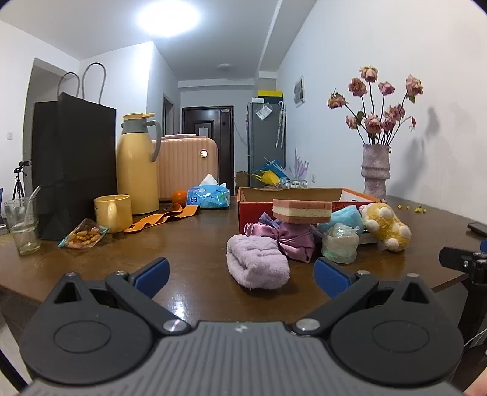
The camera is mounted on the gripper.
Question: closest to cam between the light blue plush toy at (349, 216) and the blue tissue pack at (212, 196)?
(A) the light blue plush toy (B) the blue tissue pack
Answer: A

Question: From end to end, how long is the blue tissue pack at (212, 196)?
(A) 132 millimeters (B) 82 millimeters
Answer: A

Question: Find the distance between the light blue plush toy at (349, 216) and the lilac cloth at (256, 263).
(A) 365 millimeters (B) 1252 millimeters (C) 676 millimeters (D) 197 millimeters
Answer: D

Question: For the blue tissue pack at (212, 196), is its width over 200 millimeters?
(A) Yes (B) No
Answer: B

